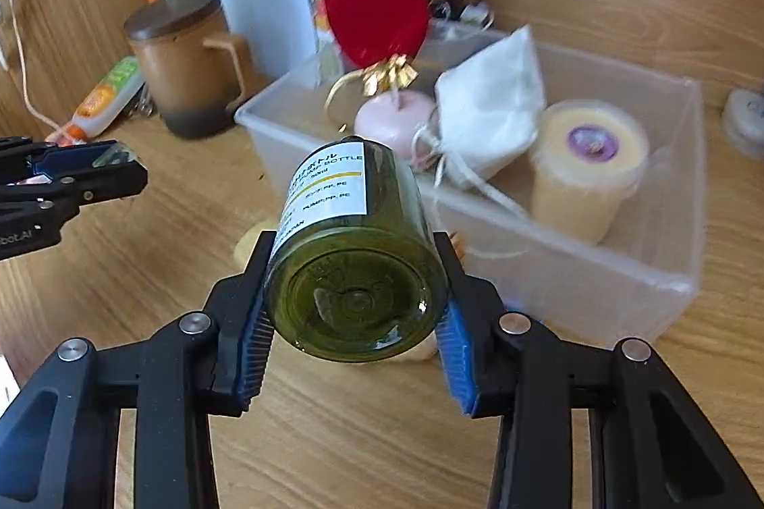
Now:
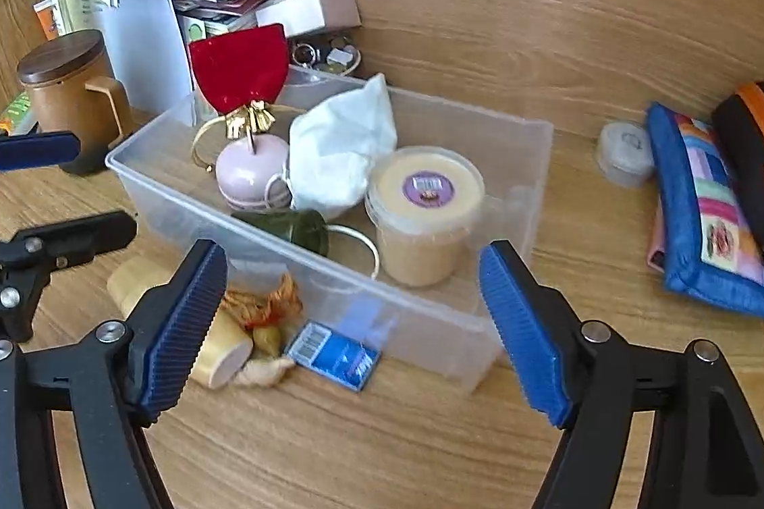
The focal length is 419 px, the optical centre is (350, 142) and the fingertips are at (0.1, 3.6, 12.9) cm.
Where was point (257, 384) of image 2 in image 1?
[409, 359]
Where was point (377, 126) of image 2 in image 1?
[528, 81]
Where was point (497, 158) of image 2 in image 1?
[647, 116]
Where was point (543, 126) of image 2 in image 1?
[689, 85]
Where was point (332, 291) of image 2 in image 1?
[484, 257]
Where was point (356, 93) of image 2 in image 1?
[504, 46]
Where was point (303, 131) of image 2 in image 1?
[452, 85]
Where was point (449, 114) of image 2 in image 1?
[593, 71]
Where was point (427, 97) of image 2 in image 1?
[572, 52]
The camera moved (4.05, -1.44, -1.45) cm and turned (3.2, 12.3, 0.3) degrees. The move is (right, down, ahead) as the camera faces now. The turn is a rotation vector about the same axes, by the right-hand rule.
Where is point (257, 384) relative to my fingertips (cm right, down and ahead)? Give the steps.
In image 1: (409, 359)
Lens distortion: too large to triangulate
Depth ≈ 19.3 cm
Right of the camera ≈ -5.0 cm
Down from the camera ≈ 12.9 cm
Offset = (right, down, depth) - fingertips = (-5.0, 12.9, 19.3) - (0.1, 3.6, 12.9) = (-5.1, 9.3, 6.4) cm
Would closing now pinch that exact spot? no
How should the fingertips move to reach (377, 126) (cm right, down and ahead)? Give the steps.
In image 1: (528, 81)
Lens distortion: too large to triangulate
Depth ≈ 28.2 cm
Right of the camera = (x - centre x) · depth / focal length = (377 - 350) · 28.2 / 419 = 1.8 cm
Down from the camera = (y - centre y) · depth / focal length = (126 - 142) · 28.2 / 419 = -1.1 cm
Offset = (right, down, depth) - fingertips = (1.8, -1.1, 28.2) - (0.1, 3.6, 12.9) = (1.7, -4.7, 15.3) cm
Would closing now pinch that exact spot? no
